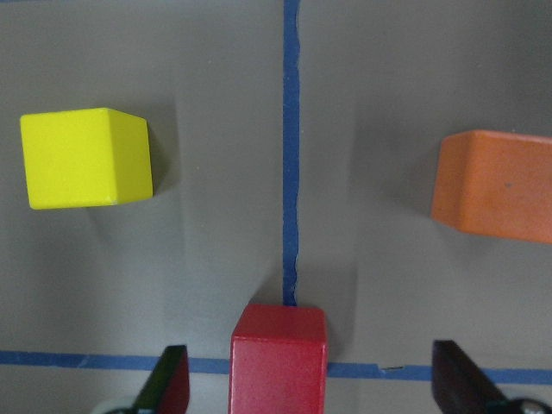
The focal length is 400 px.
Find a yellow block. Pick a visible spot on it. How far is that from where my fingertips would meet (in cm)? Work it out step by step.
Where the fingertips would meet: pixel (307, 352), depth ≈ 16.0 cm
Yellow block: pixel (87, 155), depth ≈ 19.9 cm
Ahead = object depth - fingertip depth = 19.9 - 16.0 = 3.9 cm
Right of the fingertips ≈ -10.6 cm
Down from the fingertips ≈ -8.4 cm
Total distance = √(ahead² + right² + down²) = √(3.9² + (-10.6)² + (-8.4)²) = 14.1 cm
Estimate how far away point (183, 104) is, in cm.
24.7
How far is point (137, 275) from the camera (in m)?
0.26
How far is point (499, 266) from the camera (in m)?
0.24
